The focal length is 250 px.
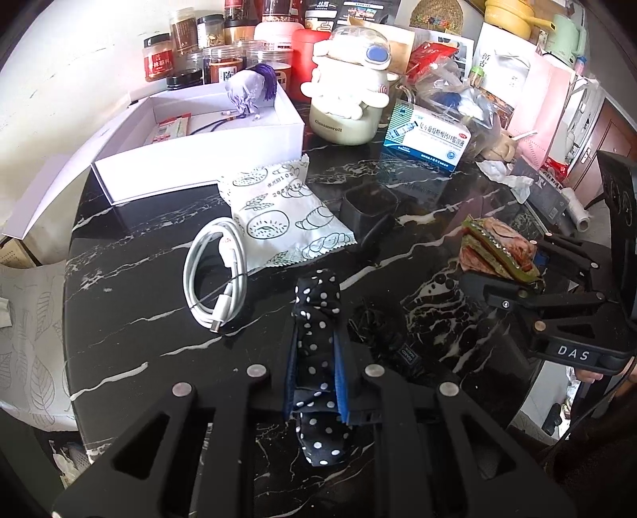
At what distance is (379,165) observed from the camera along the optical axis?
0.296 metres

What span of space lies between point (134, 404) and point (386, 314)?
19.3 centimetres

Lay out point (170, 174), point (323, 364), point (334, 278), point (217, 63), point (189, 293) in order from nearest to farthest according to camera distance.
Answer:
point (323, 364) < point (334, 278) < point (189, 293) < point (170, 174) < point (217, 63)

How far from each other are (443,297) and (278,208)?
152mm

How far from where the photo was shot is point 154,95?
0.932 ft

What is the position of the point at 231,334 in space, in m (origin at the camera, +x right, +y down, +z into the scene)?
(-0.055, 0.052, 0.150)

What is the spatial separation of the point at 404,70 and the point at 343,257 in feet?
1.362

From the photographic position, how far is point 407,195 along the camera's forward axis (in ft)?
0.869

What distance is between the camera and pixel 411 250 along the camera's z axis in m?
0.214

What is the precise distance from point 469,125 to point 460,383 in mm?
358

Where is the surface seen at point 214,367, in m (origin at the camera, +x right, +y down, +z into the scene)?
(-0.064, 0.071, 0.135)

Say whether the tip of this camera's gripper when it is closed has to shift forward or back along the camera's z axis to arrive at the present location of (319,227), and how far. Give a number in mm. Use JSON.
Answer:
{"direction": "forward", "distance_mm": 42}

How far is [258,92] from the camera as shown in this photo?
31.2 cm

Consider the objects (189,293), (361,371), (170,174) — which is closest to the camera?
(361,371)

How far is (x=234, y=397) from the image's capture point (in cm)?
6.4

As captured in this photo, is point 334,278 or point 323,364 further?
point 334,278

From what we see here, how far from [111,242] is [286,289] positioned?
7.12 inches

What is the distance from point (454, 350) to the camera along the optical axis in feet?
0.522

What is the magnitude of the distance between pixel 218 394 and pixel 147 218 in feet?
0.676

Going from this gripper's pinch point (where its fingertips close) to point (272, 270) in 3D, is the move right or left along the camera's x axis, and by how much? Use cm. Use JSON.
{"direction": "left", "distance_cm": 3.2}

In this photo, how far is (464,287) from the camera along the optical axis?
0.143 metres

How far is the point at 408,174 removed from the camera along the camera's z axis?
296mm

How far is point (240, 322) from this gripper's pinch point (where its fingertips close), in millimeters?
57

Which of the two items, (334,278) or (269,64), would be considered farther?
(269,64)

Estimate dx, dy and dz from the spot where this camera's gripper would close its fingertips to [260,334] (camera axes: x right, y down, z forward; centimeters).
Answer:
(-3.6, 1.7, 2.3)

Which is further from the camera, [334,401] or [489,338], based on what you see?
[489,338]

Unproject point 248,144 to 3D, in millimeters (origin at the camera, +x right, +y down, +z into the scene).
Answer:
(-64, -108, 212)
